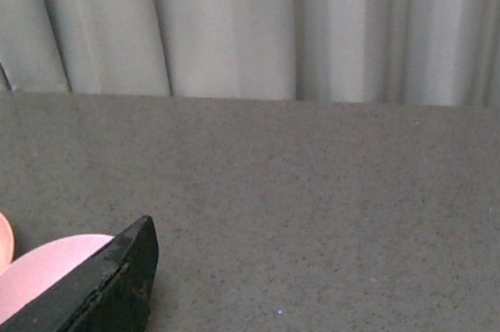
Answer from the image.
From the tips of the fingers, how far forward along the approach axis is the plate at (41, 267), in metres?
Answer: 0.232 m
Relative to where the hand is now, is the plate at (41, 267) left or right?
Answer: left
